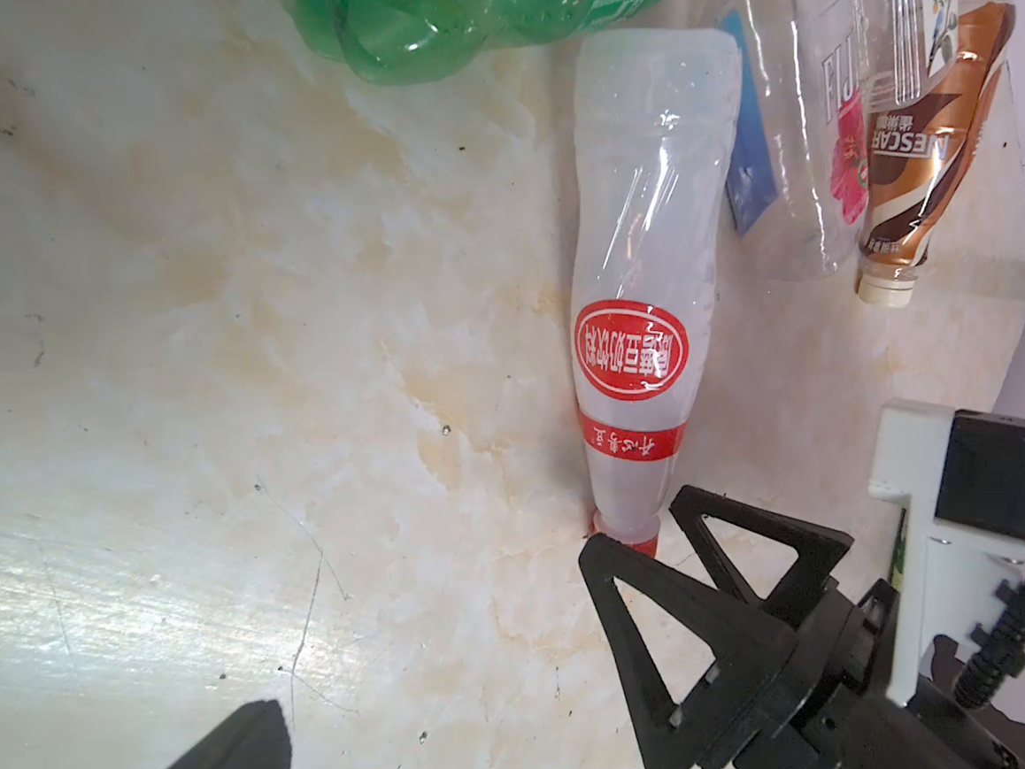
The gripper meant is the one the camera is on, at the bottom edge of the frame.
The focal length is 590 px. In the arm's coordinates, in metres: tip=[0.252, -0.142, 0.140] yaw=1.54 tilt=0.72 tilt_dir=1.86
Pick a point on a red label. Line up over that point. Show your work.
Red label: pixel (631, 338)
Going straight down, the gripper lands at: (293, 483)
Error right in the image: about 0.106 m
Error up in the image: about 0.039 m
Image right, in the arm's axes = (cos(yaw), sin(yaw)) = (cos(1.54), sin(1.54)) = (0.031, 1.000)
Image up, in the arm's axes = (-sin(yaw), cos(yaw)) = (-1.000, 0.031)
Move = error right * image right + error up * image up = 0.106 * (0.031, 1.000) + 0.039 * (-1.000, 0.031) = (-0.036, 0.107) m
Target = tip + move = (0.252, -0.142) + (-0.036, 0.107) = (0.216, -0.035) m
Distance to move = sqrt((-0.036)^2 + 0.107^2) = 0.113 m
Already lined up (within 0.02 m)? 0.113 >= 0.02, so no
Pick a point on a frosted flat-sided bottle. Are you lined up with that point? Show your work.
Frosted flat-sided bottle: pixel (654, 80)
Going straight down, the gripper lands at: (293, 483)
Error right in the image: about 0.096 m
Error up in the image: about 0.114 m
Image right, in the arm's axes = (cos(yaw), sin(yaw)) = (cos(1.54), sin(1.54)) = (0.031, 1.000)
Image up, in the arm's axes = (-sin(yaw), cos(yaw)) = (-1.000, 0.031)
Move = error right * image right + error up * image up = 0.096 * (0.031, 1.000) + 0.114 * (-1.000, 0.031) = (-0.111, 0.100) m
Target = tip + move = (0.252, -0.142) + (-0.111, 0.100) = (0.141, -0.042) m
Distance to move = sqrt((-0.111)^2 + 0.100^2) = 0.149 m
Lined up (within 0.02 m)? 0.149 >= 0.02, so no
